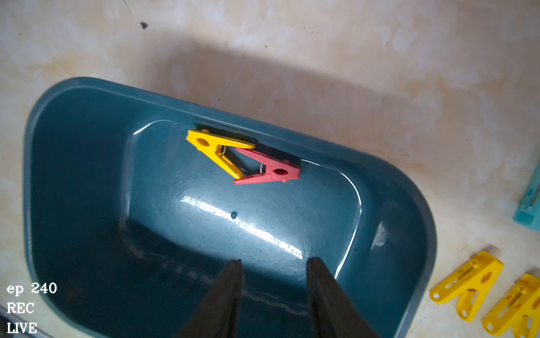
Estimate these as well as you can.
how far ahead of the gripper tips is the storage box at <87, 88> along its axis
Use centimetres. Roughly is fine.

5 cm

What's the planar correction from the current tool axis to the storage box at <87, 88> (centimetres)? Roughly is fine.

Left by 11 cm and up by 8 cm

